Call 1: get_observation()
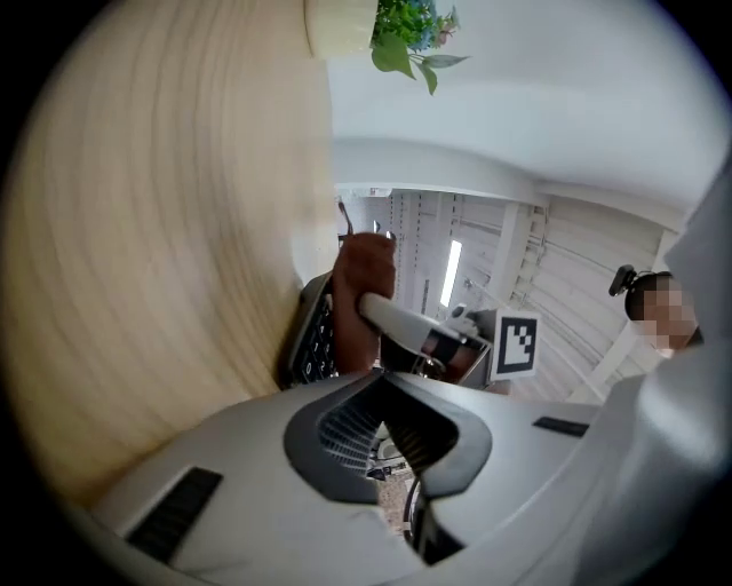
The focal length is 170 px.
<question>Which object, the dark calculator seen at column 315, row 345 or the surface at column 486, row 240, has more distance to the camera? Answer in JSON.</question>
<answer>{"estimate": "surface at column 486, row 240"}</answer>
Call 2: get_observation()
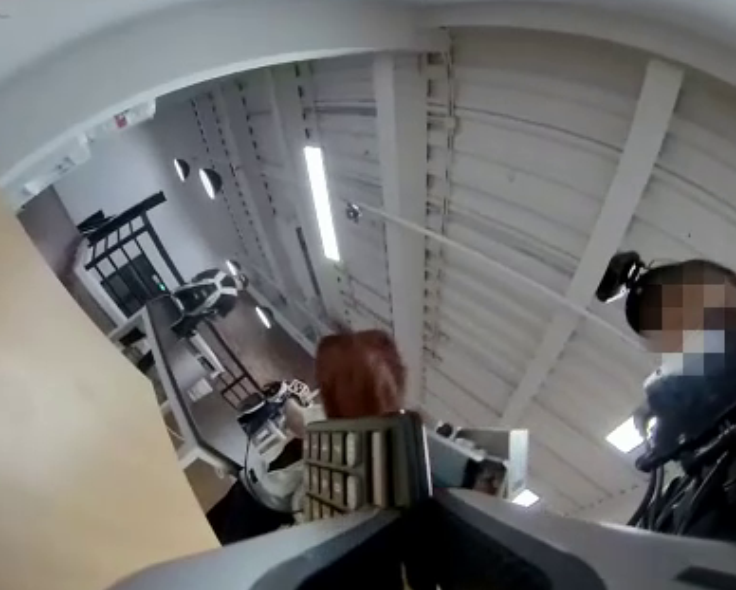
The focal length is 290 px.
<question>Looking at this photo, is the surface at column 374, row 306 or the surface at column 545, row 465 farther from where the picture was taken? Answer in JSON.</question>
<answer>{"estimate": "surface at column 374, row 306"}</answer>
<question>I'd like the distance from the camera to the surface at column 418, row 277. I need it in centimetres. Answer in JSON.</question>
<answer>{"estimate_cm": 299.5}</answer>
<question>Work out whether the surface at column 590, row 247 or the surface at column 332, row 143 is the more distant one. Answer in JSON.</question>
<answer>{"estimate": "surface at column 332, row 143"}</answer>
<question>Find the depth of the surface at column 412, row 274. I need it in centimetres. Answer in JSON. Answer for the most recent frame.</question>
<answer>{"estimate_cm": 292.8}</answer>
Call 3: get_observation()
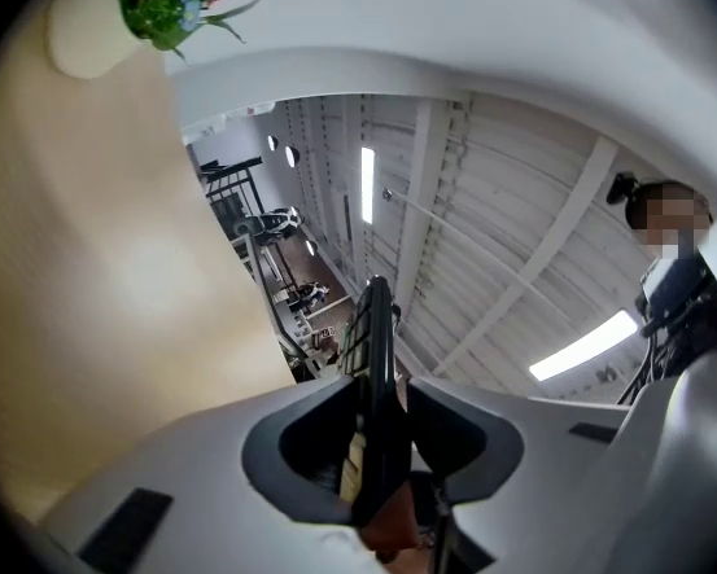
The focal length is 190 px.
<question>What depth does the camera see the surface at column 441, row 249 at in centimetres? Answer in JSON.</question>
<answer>{"estimate_cm": 265.5}</answer>
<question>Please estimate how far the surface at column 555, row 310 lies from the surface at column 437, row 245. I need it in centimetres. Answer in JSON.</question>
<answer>{"estimate_cm": 177.4}</answer>
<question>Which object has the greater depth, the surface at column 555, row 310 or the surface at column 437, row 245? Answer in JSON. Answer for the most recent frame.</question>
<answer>{"estimate": "surface at column 437, row 245"}</answer>
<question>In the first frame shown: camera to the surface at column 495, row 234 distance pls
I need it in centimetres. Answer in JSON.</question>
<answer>{"estimate_cm": 228.8}</answer>
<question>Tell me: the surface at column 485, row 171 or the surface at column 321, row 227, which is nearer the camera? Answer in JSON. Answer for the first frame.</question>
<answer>{"estimate": "surface at column 321, row 227"}</answer>
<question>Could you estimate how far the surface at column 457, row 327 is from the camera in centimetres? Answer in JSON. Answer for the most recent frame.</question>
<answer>{"estimate_cm": 311.4}</answer>
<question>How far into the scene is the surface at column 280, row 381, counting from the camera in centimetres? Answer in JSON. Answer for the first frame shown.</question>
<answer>{"estimate_cm": 8.7}</answer>
